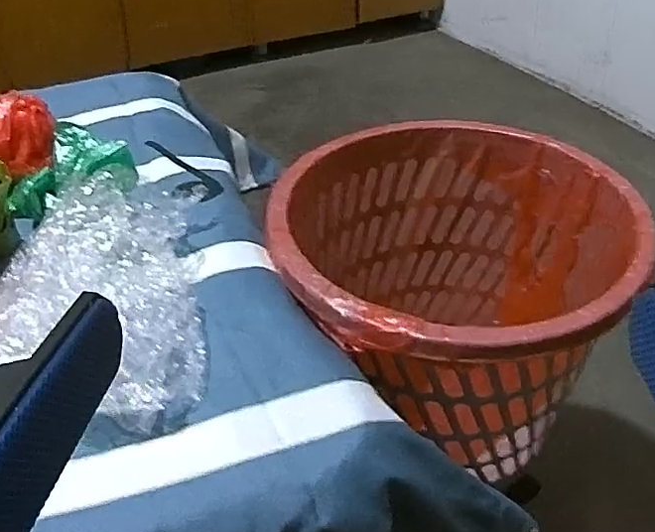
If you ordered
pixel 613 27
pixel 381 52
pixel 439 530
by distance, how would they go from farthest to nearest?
1. pixel 381 52
2. pixel 613 27
3. pixel 439 530

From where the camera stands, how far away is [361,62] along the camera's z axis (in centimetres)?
198.1

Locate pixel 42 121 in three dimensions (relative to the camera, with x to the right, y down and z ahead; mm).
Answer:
(-228, -103, 440)

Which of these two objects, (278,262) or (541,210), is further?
(541,210)

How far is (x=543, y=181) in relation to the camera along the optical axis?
0.52 meters

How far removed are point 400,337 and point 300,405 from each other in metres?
0.07

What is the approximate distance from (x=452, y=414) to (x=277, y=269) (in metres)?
0.15

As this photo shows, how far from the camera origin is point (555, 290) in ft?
1.77

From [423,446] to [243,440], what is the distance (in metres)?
0.10

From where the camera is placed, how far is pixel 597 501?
728 mm

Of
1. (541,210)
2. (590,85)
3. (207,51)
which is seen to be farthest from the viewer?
(207,51)

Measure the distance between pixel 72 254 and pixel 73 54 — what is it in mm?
1590

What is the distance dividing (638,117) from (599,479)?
1.15m

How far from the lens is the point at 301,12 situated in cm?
191.6

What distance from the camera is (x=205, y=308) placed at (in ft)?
1.17

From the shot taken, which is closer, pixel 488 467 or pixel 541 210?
pixel 488 467

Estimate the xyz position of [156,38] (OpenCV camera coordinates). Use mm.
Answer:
(-544, -681, 1755)

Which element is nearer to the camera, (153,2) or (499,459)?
(499,459)

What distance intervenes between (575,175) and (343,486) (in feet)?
1.14

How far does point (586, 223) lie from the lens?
0.49 meters

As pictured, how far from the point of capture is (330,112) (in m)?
1.70

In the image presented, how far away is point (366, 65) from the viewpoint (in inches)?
77.28

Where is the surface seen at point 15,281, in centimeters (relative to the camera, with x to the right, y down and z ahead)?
(-18.3, 1.8, 33.0)
